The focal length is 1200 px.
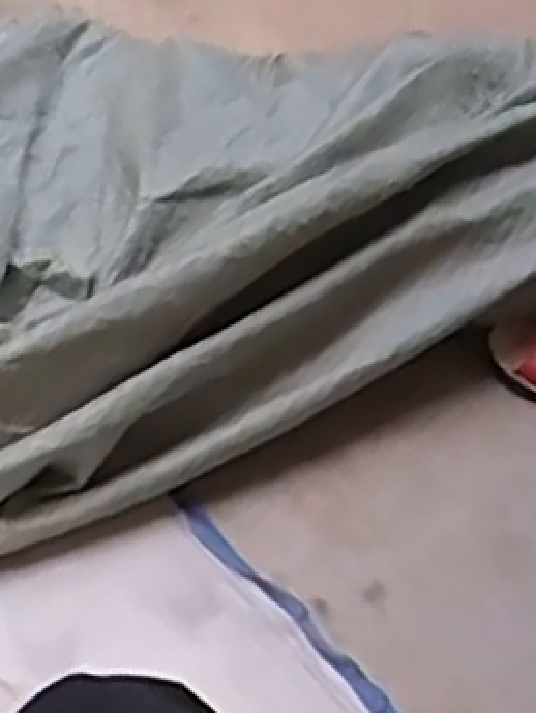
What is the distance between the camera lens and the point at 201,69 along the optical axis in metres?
1.27

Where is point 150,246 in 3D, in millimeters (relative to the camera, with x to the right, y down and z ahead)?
(-109, -102, 1104)

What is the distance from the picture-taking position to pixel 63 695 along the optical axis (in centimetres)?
51.0

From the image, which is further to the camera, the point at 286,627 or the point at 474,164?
the point at 474,164

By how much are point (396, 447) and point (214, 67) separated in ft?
1.46

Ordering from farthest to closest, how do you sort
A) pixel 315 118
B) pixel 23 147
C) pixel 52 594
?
pixel 315 118 > pixel 23 147 > pixel 52 594

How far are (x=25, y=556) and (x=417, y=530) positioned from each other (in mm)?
348

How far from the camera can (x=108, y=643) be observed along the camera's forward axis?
3.151 feet

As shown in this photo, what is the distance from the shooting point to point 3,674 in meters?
0.94

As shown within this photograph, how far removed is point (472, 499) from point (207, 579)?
275mm

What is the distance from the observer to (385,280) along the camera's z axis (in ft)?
3.75

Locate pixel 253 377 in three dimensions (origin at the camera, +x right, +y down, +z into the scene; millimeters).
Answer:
(-14, 18, 1119)

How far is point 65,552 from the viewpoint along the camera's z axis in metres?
1.03

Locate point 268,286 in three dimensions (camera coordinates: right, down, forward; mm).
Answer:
(0, -62, 1054)

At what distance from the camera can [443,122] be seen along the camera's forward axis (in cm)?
125.6

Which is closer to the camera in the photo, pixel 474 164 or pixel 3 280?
pixel 3 280

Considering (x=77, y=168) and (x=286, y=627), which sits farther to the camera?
(x=77, y=168)

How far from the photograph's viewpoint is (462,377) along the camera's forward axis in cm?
123.5

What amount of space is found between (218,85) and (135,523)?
0.47 metres

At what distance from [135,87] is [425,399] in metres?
0.44

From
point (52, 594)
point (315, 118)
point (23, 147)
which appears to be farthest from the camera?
point (315, 118)

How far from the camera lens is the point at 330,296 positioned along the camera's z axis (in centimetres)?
111.2

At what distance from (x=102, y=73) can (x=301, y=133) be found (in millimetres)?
226
